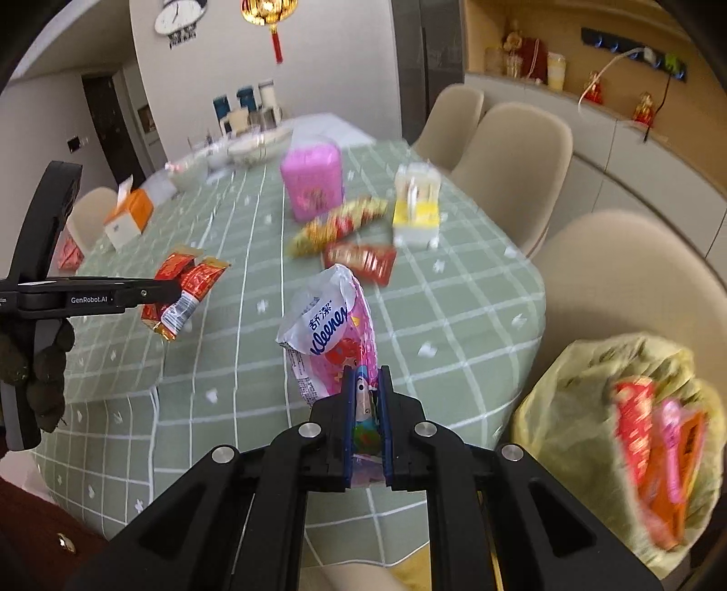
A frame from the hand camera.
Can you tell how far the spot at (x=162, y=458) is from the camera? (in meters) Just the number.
0.179
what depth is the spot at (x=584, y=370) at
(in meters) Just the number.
0.178
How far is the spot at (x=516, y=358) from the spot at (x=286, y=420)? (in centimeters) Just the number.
20.4
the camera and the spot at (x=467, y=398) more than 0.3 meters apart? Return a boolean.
False
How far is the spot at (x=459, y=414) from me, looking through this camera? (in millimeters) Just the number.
193
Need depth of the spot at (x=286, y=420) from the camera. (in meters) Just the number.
0.204
